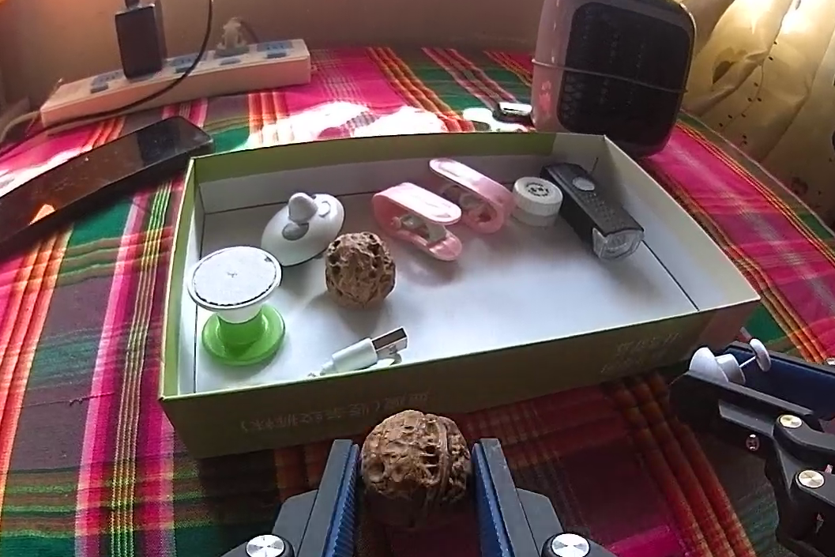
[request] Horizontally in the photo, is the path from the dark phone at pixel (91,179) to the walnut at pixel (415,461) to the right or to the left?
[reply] right
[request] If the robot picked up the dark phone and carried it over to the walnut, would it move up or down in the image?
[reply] down
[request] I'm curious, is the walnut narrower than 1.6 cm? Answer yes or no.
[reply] No
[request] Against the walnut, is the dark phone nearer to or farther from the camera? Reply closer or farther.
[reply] farther
